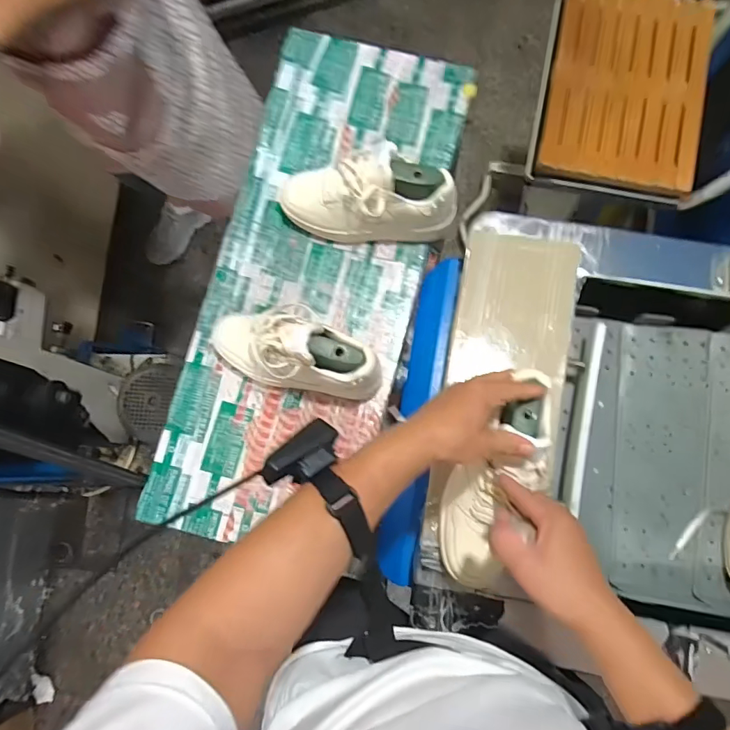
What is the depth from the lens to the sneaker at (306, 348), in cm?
68.3
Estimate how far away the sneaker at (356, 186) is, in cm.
69.5
